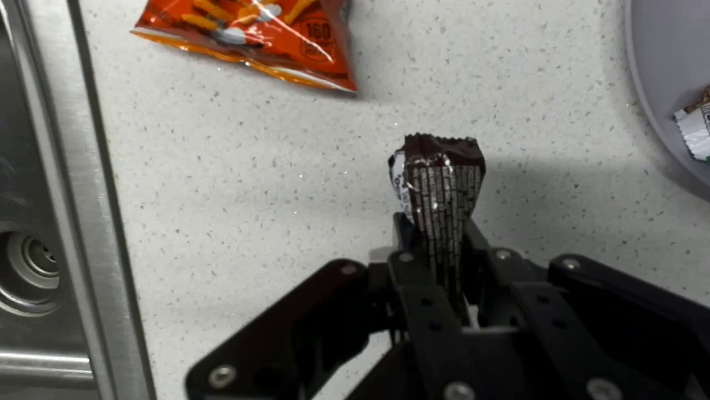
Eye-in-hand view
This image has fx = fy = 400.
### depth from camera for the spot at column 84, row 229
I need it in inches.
10.8 in

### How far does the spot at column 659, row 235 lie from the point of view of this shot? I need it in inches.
9.8 in

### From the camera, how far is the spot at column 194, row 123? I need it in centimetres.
24.8 cm

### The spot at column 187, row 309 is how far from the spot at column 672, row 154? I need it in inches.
12.8 in

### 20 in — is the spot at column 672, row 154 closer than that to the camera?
yes

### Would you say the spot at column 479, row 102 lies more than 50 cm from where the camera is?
no

